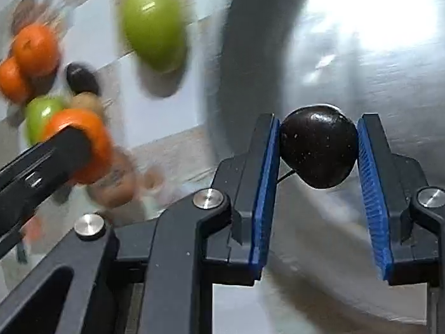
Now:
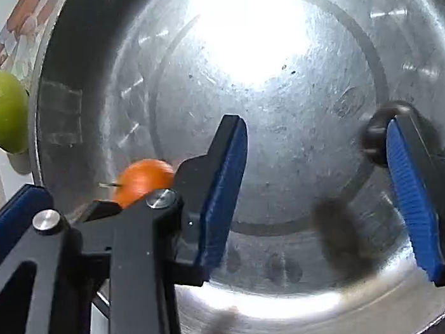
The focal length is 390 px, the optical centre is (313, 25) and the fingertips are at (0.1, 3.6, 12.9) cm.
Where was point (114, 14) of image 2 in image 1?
out of view
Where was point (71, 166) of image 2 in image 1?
[248, 92]
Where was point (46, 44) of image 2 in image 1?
out of view
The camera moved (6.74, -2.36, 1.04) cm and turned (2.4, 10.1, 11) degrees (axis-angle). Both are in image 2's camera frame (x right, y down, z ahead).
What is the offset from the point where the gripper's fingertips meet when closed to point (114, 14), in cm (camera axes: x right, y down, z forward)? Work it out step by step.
In image 1: out of view, so can't triangulate
Depth ≈ 19.2 cm
Right of the camera ≈ -10.8 cm
Down from the camera ≈ -0.6 cm
Offset = (right, down, depth) − fingertips = (-10.8, -0.6, 19.2) − (0.1, 3.6, 12.9) = (-10.9, -4.2, 6.3) cm
Between the fingers? no
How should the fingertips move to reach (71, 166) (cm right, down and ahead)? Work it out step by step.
In image 1: (248, 92)
Lens distortion: too large to triangulate
Depth ≈ 16.0 cm
Right of the camera ≈ -12.2 cm
Down from the camera ≈ 7.1 cm
Offset = (right, down, depth) − fingertips = (-12.2, 7.1, 16.0) − (0.1, 3.6, 12.9) = (-12.3, 3.5, 3.1) cm
Between the fingers? no
